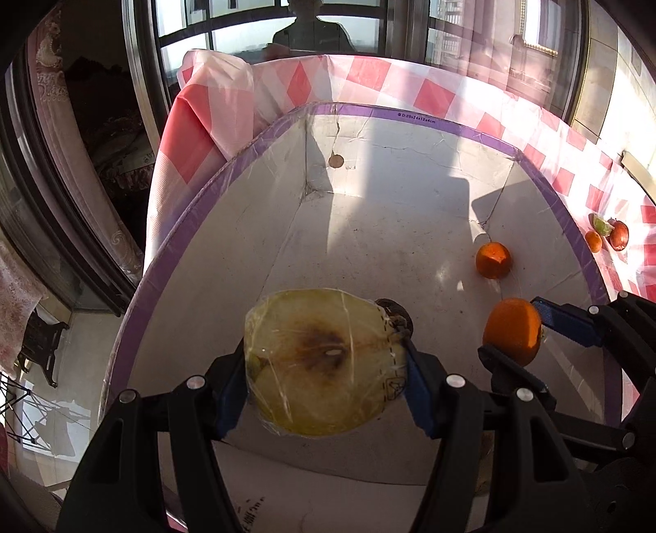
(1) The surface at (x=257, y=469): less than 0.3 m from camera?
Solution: yes
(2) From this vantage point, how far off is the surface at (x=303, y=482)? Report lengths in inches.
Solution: 5.1 in
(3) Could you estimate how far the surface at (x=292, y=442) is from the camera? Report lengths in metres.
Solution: 0.150 m
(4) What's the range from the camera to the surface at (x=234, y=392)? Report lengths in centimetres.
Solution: 7.8 cm
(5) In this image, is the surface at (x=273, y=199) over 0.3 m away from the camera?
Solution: no
